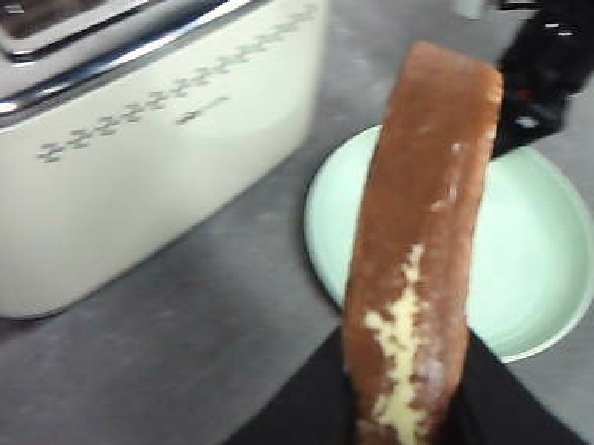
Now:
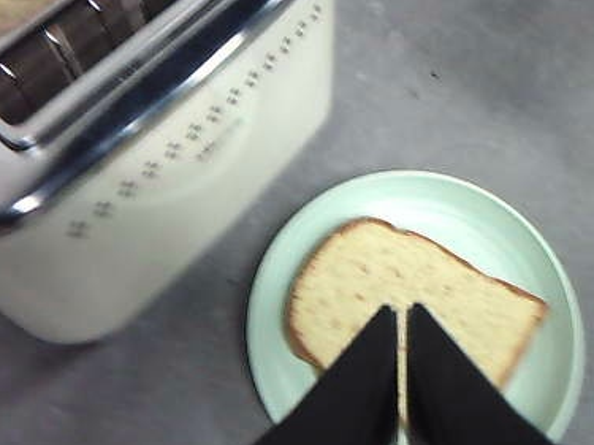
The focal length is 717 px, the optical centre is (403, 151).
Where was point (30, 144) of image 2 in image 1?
[22, 55]
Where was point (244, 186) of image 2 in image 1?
[216, 183]
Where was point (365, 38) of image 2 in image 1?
[348, 86]
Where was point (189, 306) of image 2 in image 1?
[143, 301]
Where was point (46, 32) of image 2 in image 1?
out of view
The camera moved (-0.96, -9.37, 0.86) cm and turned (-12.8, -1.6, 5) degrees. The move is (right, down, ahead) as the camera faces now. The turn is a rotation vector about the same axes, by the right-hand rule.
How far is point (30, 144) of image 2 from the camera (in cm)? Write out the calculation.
Same point in image 1: (22, 55)
Lens distortion: small
Corrected for the turn = (22, 55) rotated by (12.8, 1.6, -5) degrees = (14, -78)
Shift in y = -78 − 144 = -222 px
Pixels from centre = -78 − 151 = -229 px
Depth = (focal length × move down − pixels from centre × move ahead) / shift = (717 × (-9.37) − (-229) × 0.86) / (-222) = (-6718.29 − (-196.94)) / (-222) = -6521.35 / (-222) = 29.4 cm
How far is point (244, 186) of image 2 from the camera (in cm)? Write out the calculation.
Same point in image 1: (216, 183)
Lens distortion: small
Corrected for the turn = (216, 183) rotated by (12.8, 1.6, -5) degrees = (232, 38)
Shift in y = 38 − 186 = -148 px
Pixels from centre = 38 − 151 = -113 px
Depth = (focal length × move down − pixels from centre × move ahead) / shift = (717 × (-9.37) − (-113) × 0.86) / (-148) = (-6718.29 − (-97.18)) / (-148) = -6621.11 / (-148) = 44.7 cm
